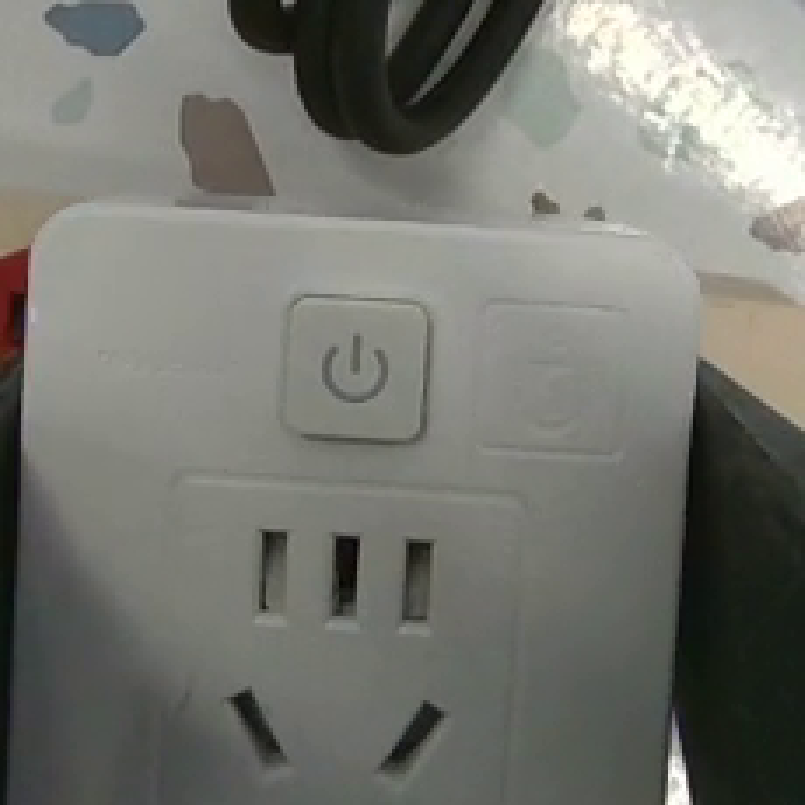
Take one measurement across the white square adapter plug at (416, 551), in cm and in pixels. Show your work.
True span ~ 5.7 cm
Endpoints: (21, 532), (678, 565)
Apparent span = sqrt((678 - 21)**2 + (565 - 532)**2) = 658 px
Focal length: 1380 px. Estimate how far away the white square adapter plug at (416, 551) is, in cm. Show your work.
Depth = focal length * true span / apparent span = 1380 * 5.7 / 658 = 12.0 cm
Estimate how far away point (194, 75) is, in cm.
22.2
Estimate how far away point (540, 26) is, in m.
0.218
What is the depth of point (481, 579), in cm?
11.8
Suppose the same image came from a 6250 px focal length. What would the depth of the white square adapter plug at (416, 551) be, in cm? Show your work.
Depth = focal length * true span / apparent span = 6250 * 5.7 / 658 = 54.1 cm
